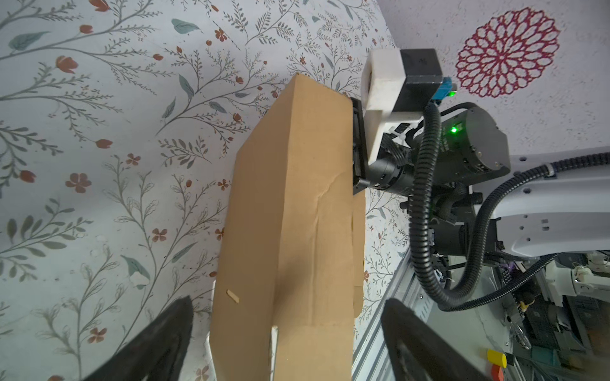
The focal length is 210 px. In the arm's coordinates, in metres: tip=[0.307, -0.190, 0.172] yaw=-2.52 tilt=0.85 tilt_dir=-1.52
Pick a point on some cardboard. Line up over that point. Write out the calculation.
Cardboard: at (287, 273)
Going straight down, the gripper lands at: (273, 300)
Offset right in the image ≈ 0.007 m
Offset up in the image ≈ 0.012 m
Image right, in the arm's axes = (cos(yaw), sin(yaw)) = (cos(-2.52), sin(-2.52)) = (-0.813, -0.582)
Image up, in the arm's axes = (-sin(yaw), cos(yaw)) = (0.582, -0.813)
Move = offset right × image right + offset up × image up = 0.007 × (-0.813, -0.582) + 0.012 × (0.582, -0.813) = (0.001, -0.014) m
New position = tip + move = (0.307, -0.190) + (0.001, -0.014) = (0.308, -0.204) m
Length of the move = √(0.001² + (-0.014)²) = 0.014 m
Lined up before moving (within 0.02 m)? 0.014 < 0.02, so yes
